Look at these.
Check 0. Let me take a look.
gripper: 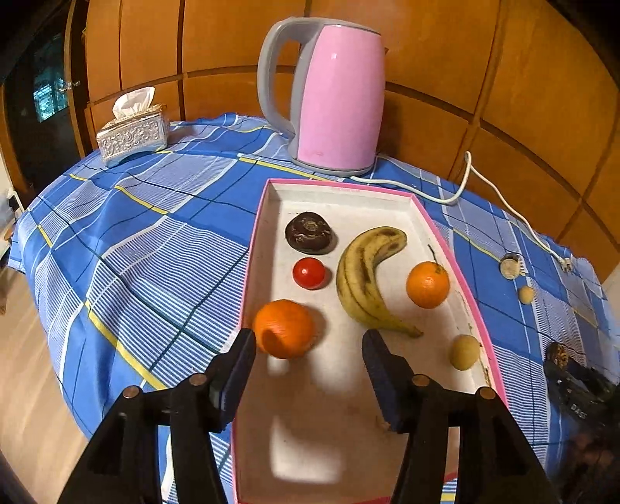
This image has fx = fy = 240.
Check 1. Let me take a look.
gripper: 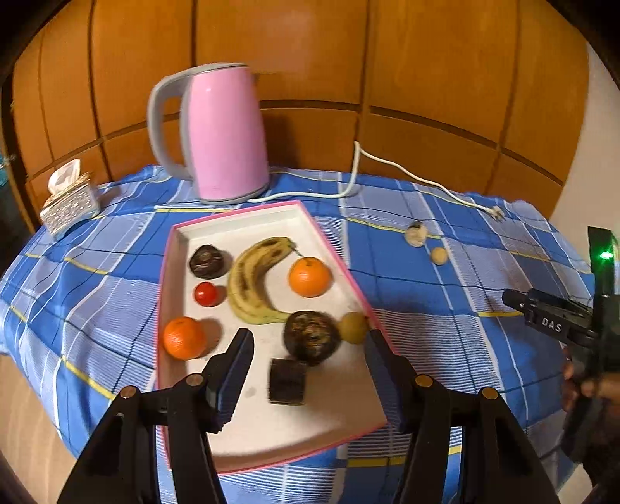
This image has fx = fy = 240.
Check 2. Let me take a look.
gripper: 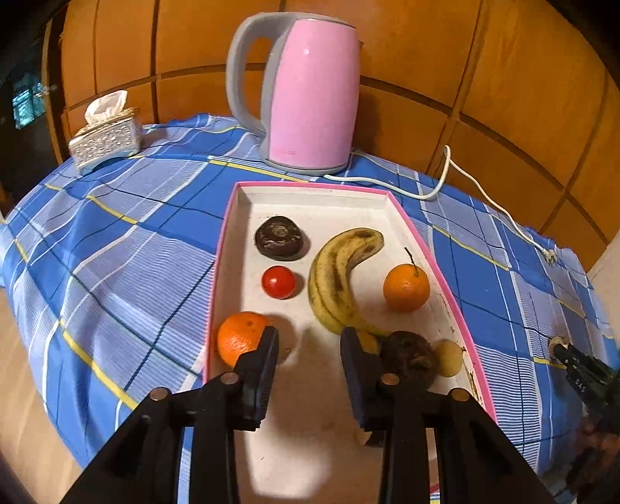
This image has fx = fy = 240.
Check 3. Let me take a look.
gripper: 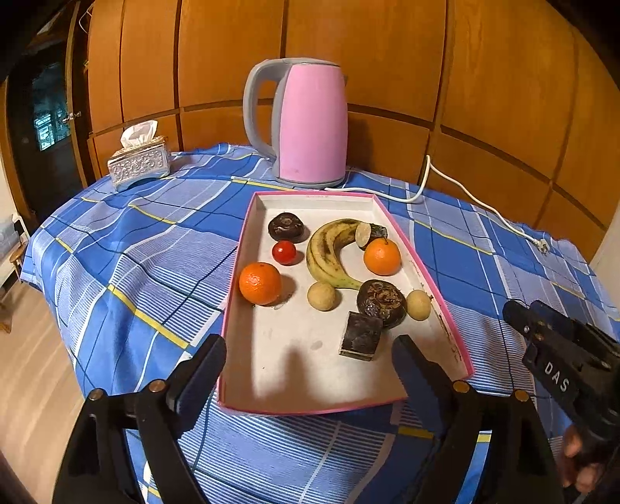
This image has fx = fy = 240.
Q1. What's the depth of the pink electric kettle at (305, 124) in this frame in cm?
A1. 33.8

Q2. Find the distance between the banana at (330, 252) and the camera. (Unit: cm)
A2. 24.3

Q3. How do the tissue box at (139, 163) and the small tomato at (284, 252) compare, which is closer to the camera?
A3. small tomato

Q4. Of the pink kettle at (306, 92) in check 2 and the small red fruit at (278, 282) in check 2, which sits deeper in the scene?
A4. pink kettle

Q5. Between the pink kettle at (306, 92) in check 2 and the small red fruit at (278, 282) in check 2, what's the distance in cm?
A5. 23.8

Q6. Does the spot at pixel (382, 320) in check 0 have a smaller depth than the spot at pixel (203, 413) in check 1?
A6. no

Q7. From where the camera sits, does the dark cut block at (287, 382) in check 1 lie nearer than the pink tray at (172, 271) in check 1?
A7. yes

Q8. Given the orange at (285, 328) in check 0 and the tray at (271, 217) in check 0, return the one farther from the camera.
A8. tray

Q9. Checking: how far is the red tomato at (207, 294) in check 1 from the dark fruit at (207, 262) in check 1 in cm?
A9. 4.4

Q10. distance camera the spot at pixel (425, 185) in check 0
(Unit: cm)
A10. 37.2

